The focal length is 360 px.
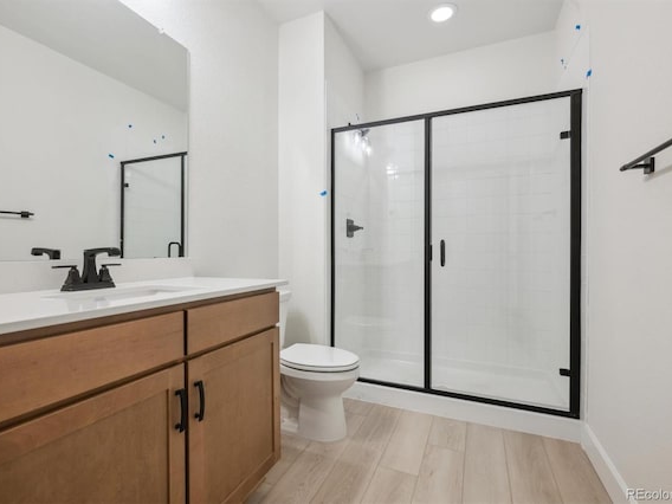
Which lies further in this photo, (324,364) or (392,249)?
(392,249)

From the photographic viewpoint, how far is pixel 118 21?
138 centimetres

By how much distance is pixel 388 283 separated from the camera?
266 cm

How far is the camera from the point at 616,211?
145 centimetres

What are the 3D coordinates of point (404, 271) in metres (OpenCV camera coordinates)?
(0.48, 0.14, 2.57)

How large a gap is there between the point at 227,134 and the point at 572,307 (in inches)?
81.8

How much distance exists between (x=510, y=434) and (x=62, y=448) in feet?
6.53

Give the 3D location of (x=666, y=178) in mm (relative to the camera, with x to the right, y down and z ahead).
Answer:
(976, -219, 1085)

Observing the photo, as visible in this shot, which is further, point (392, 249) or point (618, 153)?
point (392, 249)

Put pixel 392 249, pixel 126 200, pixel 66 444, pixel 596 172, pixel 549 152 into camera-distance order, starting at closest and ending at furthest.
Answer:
pixel 66 444, pixel 126 200, pixel 596 172, pixel 549 152, pixel 392 249

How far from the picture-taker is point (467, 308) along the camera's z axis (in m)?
2.48

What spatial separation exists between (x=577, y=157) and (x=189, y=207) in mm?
2014

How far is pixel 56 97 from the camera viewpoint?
1.16 metres

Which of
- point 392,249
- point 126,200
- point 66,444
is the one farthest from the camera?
point 392,249

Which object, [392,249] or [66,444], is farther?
[392,249]

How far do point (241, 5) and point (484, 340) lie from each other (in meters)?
2.62

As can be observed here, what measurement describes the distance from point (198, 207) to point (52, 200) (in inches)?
25.4

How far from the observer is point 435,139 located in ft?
7.64

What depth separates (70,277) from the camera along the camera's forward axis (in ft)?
3.65

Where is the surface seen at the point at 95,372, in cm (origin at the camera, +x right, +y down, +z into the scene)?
(-51, 25, 74)

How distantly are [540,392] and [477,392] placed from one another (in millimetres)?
339

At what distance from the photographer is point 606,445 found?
1.52m

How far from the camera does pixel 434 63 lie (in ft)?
9.71
